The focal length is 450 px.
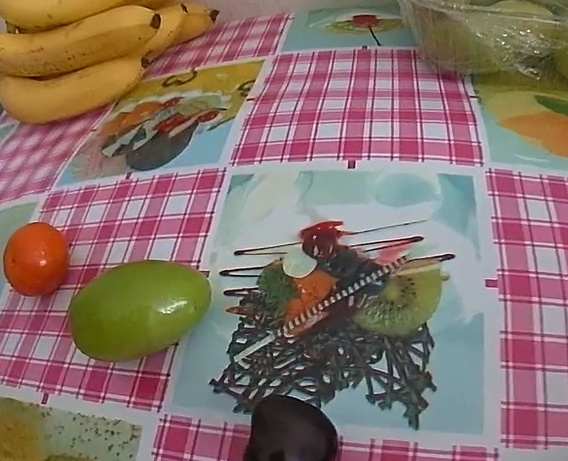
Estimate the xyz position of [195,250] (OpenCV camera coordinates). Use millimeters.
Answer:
(-40, 9, 200)

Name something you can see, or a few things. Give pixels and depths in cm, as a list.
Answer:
- dark plum [290, 443]: 11.8 cm
- green fruit [141, 311]: 15.3 cm
- tangerine [37, 258]: 19.1 cm

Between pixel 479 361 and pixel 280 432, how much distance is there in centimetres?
7.5

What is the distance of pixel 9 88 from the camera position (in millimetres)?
327

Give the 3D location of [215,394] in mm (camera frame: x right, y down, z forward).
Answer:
(-26, 60, 155)

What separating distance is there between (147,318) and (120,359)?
0.023 m

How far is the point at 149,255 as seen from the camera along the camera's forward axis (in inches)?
8.09

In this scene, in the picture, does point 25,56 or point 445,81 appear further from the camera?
point 25,56

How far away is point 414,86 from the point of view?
250mm

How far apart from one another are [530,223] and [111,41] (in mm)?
280

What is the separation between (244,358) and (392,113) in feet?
0.493

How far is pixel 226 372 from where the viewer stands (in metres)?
0.160

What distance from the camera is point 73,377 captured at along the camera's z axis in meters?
0.173

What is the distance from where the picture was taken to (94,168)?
10.33 inches

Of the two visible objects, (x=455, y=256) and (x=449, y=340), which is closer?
(x=449, y=340)

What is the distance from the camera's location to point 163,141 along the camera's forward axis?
0.850 feet

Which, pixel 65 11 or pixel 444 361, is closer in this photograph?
pixel 444 361

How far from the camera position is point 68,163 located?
277mm
